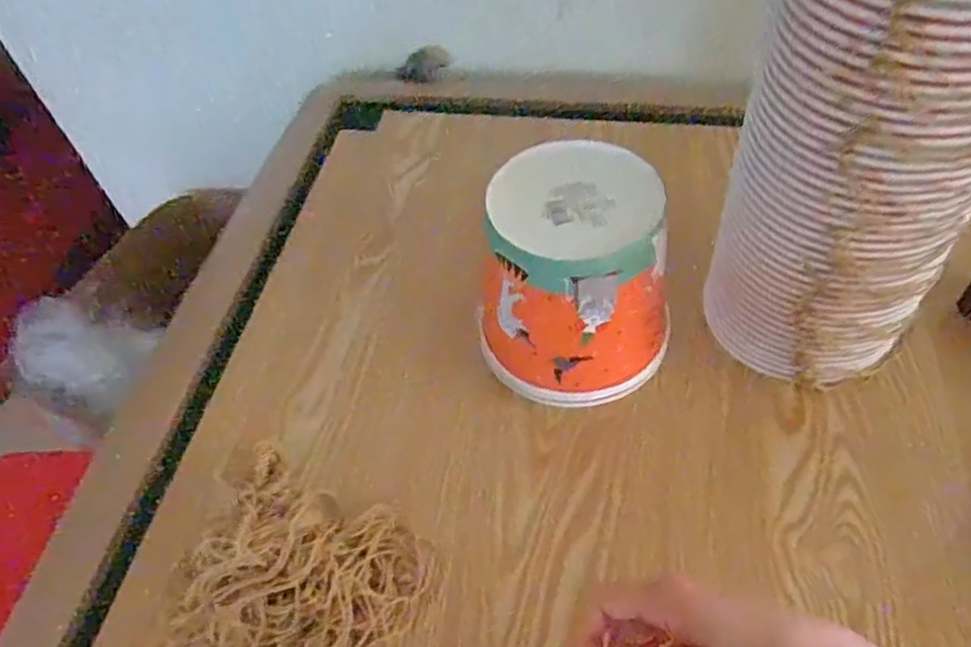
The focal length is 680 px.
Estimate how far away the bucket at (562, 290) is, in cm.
52.7
